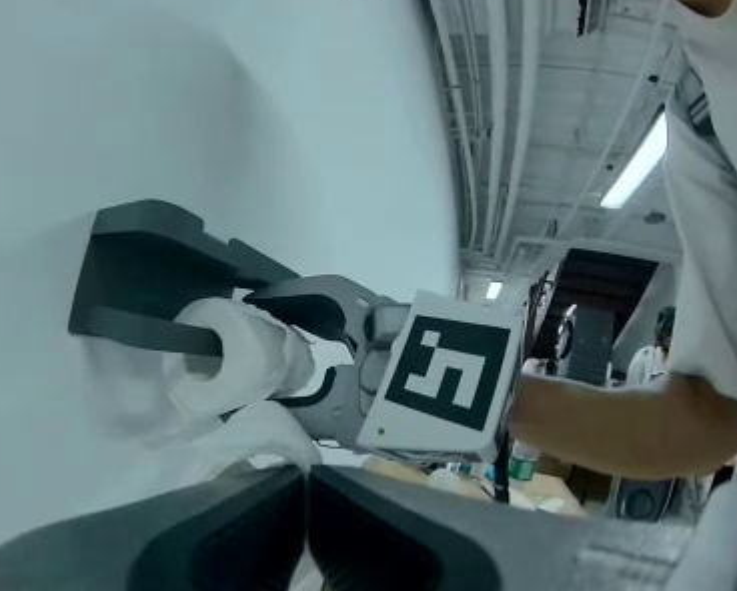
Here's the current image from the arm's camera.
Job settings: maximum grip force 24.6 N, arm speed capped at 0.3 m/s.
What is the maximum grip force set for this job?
The maximum grip force is set to 24.6 N.
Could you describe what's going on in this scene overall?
A hand-held style gripper with a square black-and-white marker on it is reaching toward a white paper roll on a dark holder fixed to a pale wall. Someone's bare arm is visible on the right. Behind them is an indoor room with exposed ceiling pipes and bright strip lights.
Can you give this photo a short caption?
Gripper at a wall-mounted paper roll
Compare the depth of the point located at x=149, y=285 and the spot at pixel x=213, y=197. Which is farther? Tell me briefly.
My answer is the spot at pixel x=213, y=197.
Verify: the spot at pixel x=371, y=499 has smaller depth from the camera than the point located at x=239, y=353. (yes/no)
yes
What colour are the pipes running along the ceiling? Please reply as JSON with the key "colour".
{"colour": "white"}
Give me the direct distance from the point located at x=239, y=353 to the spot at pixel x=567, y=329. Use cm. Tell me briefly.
Somewhere around 337 cm.
